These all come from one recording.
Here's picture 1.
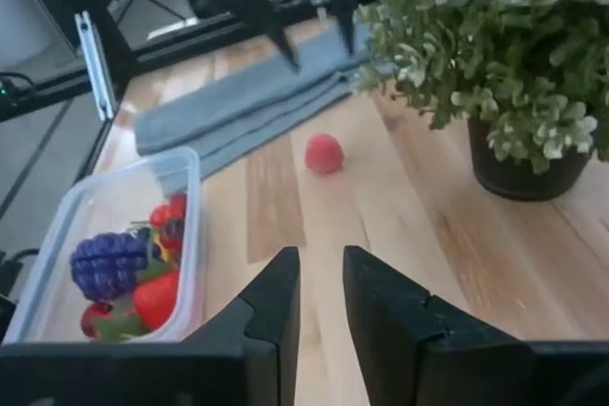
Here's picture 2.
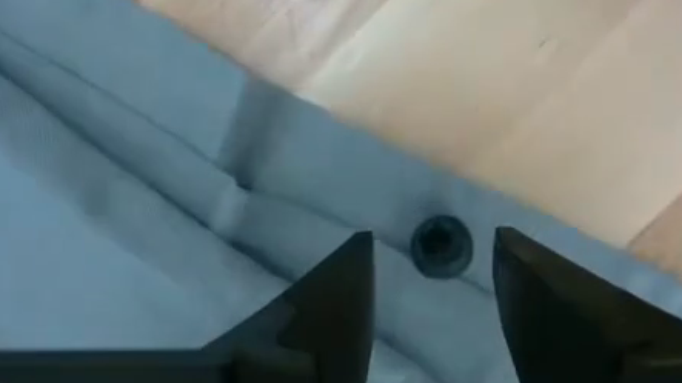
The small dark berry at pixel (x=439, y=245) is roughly 15 millimeters across.
